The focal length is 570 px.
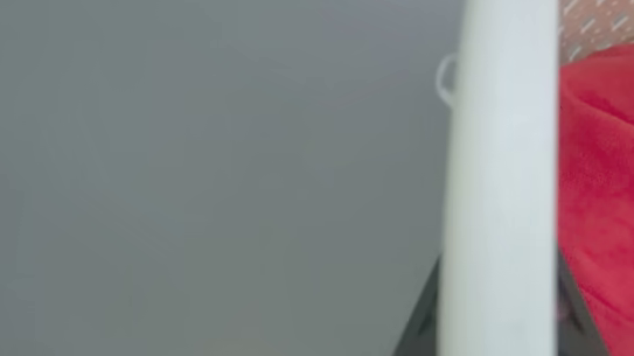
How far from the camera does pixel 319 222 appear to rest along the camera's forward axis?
218mm

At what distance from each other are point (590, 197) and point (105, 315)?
16.8cm

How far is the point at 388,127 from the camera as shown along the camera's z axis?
0.732 feet

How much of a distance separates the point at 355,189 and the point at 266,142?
0.118 ft

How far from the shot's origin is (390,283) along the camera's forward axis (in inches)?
8.40

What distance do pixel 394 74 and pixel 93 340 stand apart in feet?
0.464

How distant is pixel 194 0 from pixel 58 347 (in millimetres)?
129

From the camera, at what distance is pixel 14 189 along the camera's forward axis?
0.221 metres

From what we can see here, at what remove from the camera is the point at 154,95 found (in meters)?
0.225

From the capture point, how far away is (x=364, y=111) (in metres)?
0.224

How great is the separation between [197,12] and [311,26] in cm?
4.0

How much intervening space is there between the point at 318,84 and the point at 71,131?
0.085 metres

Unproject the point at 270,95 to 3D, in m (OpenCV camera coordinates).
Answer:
(-0.016, -0.031, 0.225)

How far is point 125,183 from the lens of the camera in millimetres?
221

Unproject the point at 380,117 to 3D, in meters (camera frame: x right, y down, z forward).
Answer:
(0.024, -0.024, 0.224)

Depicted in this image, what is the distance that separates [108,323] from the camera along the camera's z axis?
0.701 feet

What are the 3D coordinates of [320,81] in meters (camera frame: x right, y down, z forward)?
(0.002, -0.037, 0.226)

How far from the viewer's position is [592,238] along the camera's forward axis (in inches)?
4.36
